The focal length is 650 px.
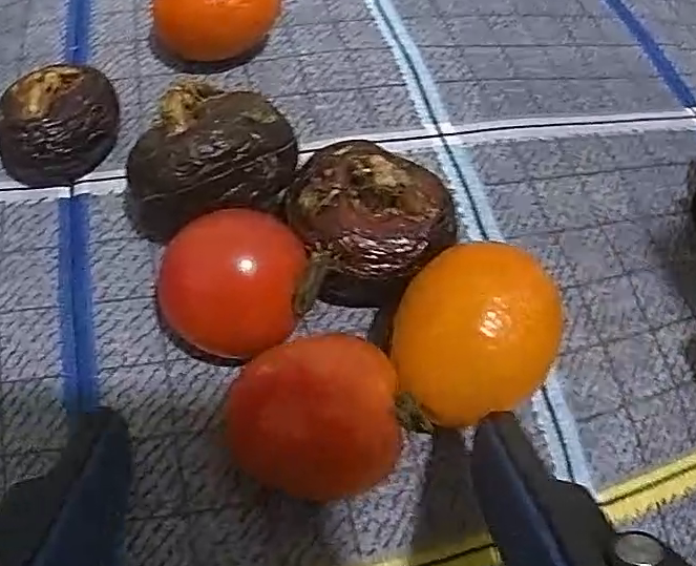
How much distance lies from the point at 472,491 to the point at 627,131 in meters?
0.129

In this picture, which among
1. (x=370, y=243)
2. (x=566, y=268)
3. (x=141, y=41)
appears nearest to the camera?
(x=370, y=243)

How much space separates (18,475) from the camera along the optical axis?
119mm

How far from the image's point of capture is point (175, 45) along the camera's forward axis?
17.2 cm

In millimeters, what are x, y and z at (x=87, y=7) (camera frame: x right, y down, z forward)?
(-89, -94, 194)

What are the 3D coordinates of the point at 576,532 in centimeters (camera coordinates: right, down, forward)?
(3.2, 3.5, 8.1)

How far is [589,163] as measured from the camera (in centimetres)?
18.4

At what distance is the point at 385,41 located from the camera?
0.654 ft

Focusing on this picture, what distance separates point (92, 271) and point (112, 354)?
0.023 m

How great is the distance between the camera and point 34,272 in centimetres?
14.3

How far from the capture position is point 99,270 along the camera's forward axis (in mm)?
146

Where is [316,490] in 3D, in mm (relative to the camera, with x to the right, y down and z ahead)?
(-5, 37, 110)

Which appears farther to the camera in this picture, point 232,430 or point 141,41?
point 141,41

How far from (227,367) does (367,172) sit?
0.053 metres

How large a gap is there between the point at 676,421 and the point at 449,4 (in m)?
0.158

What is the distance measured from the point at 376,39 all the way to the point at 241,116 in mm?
84

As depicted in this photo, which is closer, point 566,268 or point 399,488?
point 399,488

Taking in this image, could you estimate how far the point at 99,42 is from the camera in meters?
0.185

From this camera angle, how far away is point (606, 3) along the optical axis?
232 millimetres

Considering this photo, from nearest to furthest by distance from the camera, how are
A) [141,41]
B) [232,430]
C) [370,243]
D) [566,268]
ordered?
1. [232,430]
2. [370,243]
3. [566,268]
4. [141,41]

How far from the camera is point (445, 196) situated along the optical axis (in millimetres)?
142

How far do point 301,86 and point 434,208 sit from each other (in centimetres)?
6.9
